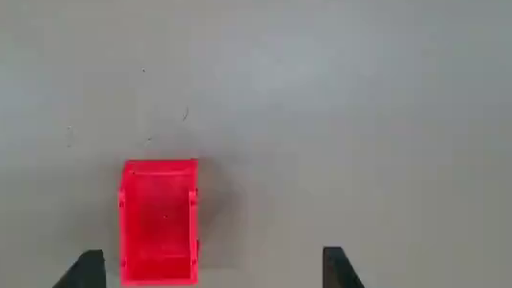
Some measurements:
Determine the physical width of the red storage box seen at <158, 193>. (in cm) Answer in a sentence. The red storage box seen at <158, 193> has a width of 11.0 cm.
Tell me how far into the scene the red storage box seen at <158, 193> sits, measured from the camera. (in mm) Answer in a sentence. The red storage box seen at <158, 193> sits 605 mm from the camera.
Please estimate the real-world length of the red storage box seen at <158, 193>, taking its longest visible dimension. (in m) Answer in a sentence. The real-world length of the red storage box seen at <158, 193> comes to approximately 0.183 m.
